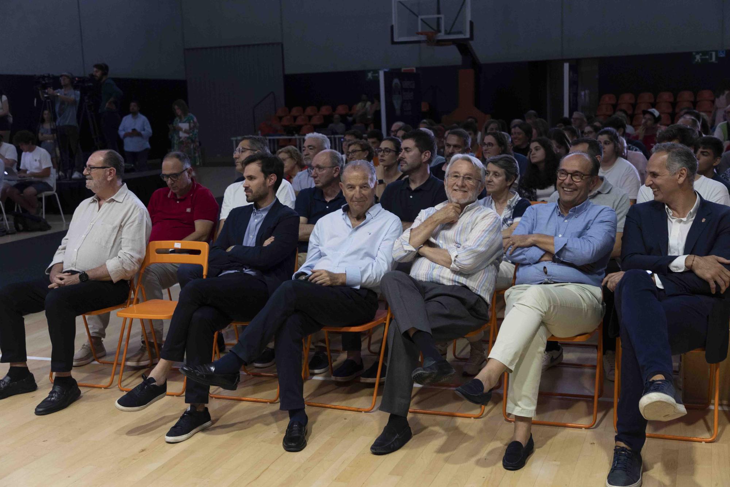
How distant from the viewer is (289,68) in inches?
657

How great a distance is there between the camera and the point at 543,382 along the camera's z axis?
3.81 metres

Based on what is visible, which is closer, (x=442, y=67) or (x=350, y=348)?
(x=350, y=348)

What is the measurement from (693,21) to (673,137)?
1056 cm

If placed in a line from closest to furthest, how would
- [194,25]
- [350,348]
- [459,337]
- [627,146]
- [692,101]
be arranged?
[459,337] → [350,348] → [627,146] → [692,101] → [194,25]

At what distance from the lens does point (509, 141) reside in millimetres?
5902

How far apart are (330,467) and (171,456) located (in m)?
0.71

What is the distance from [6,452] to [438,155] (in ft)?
18.5

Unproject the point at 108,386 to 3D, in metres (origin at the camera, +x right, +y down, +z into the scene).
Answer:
(-1.39, 0.77, 3.94)

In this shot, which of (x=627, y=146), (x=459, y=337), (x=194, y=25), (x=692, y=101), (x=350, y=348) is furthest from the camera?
(x=194, y=25)

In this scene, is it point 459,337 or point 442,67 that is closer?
point 459,337

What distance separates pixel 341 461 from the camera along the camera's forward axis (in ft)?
9.86

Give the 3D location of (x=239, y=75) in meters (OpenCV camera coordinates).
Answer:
(-2.91, -3.92, 16.89)

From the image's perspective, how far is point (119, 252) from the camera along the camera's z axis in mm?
3979

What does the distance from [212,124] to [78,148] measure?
6691mm

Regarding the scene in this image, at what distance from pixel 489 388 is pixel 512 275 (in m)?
1.21

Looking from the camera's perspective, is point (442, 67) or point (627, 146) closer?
point (627, 146)

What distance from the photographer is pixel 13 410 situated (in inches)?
146

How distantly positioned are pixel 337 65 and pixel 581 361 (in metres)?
13.1

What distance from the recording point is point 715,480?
2695mm

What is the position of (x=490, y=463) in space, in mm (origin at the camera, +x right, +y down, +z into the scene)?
(505, 890, 2934)

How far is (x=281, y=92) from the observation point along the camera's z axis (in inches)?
659

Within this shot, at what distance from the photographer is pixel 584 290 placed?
127 inches
